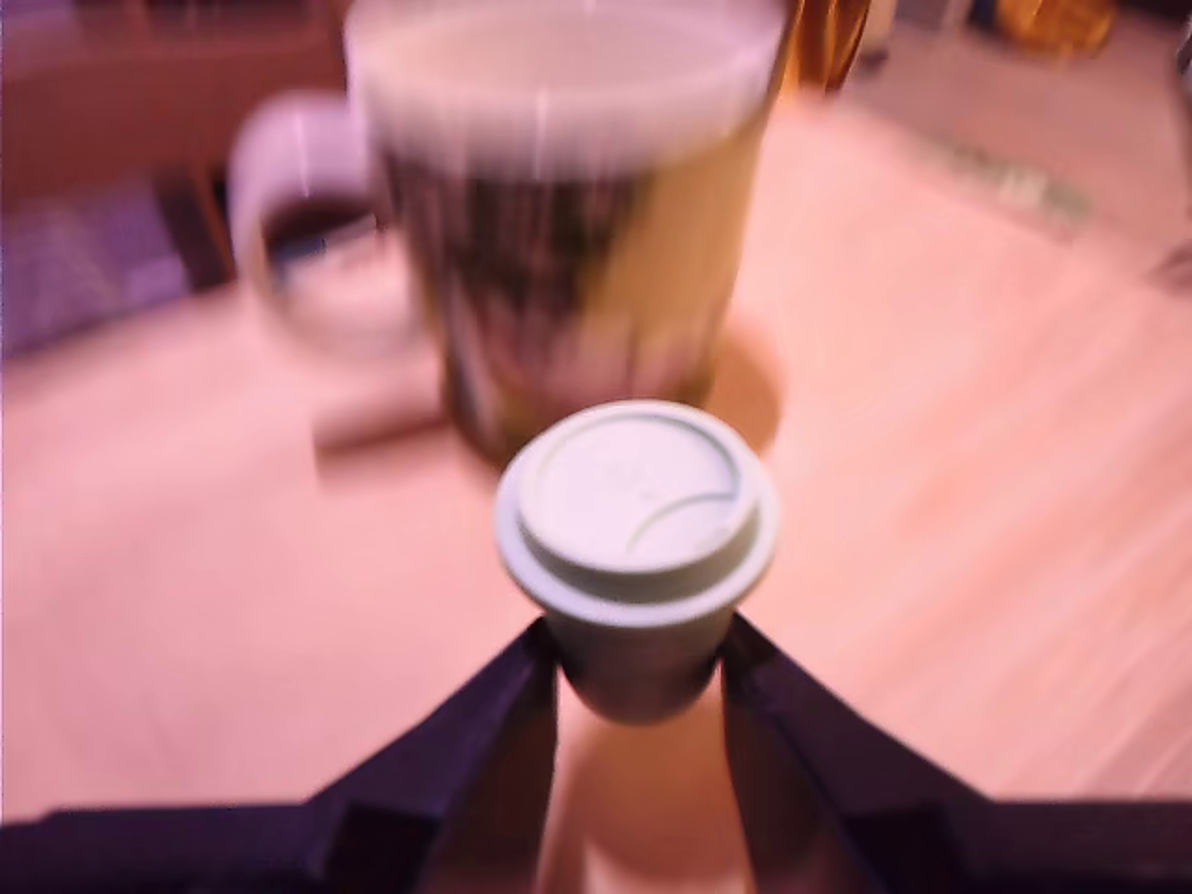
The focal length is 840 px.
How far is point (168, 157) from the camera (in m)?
0.361
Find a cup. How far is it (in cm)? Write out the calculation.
Location: (639, 511)
Edges: (577, 414), (714, 660)
Apparent size = √((714 − 577)² + (660 − 414)²) = 282 px
Actual size ≈ 3.7 cm
Depth = focal length × actual size ÷ apparent size = 840 × 3.7 ÷ 282 = 11.0 cm
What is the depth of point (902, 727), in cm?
14.8
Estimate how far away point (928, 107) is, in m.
1.967
